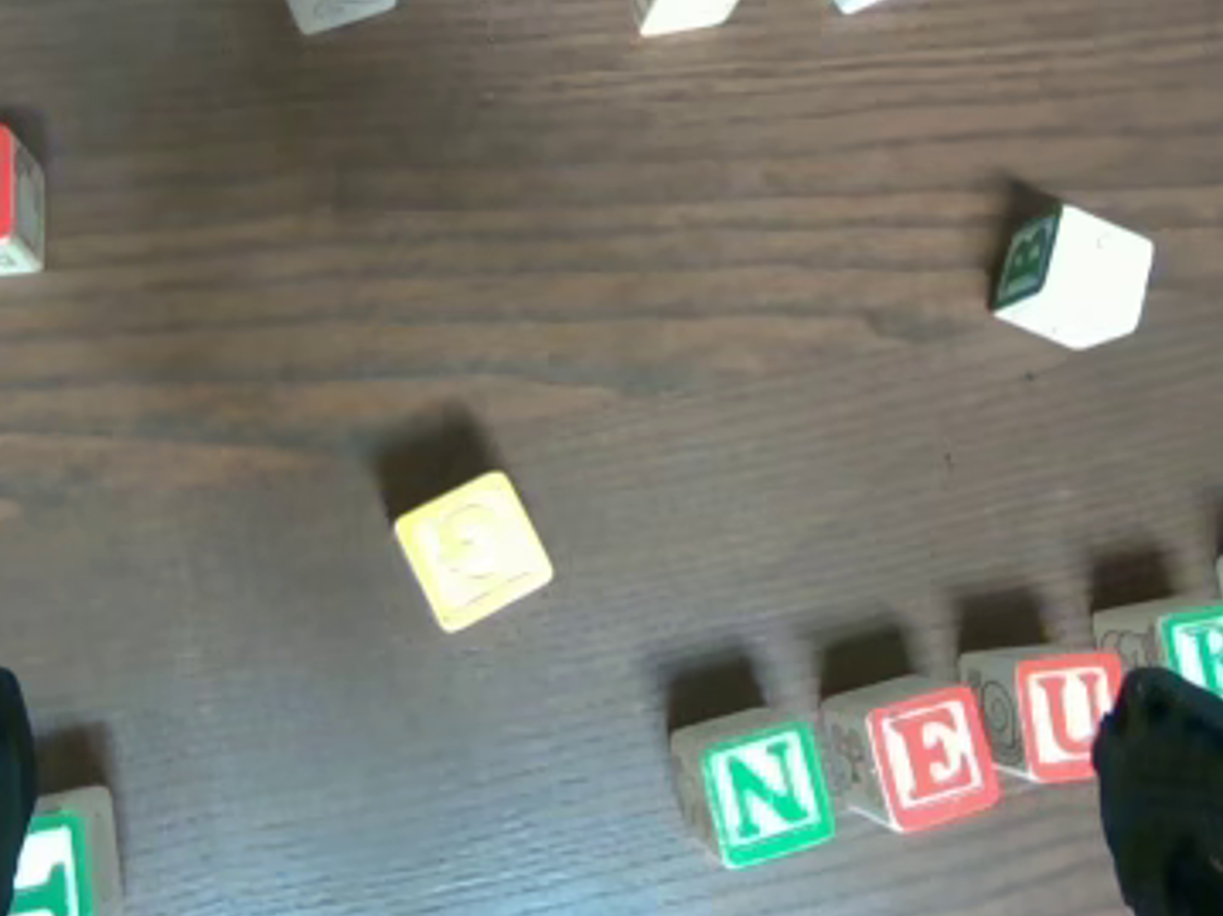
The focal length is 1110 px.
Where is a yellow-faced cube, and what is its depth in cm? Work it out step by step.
Location: (475, 556)
Edges: (445, 494), (502, 607)
Size in pixels = √((502 - 445)² + (607 - 494)²) = 127 px
Physical size ≈ 3.0 cm
Depth = focal length · physical size / size in pixels = 1110 · 3.0 / 127 = 26.2 cm
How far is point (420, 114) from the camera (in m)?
0.32
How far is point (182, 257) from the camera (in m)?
0.30
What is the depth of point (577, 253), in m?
0.32
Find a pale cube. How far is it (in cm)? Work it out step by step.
Location: (1081, 260)
Edges: (1008, 252), (1144, 306)
Size in pixels = √((1144 - 1008)² + (306 - 252)²) = 146 px
Physical size ≈ 4.0 cm
Depth = focal length · physical size / size in pixels = 1110 · 4.0 / 146 = 30.4 cm
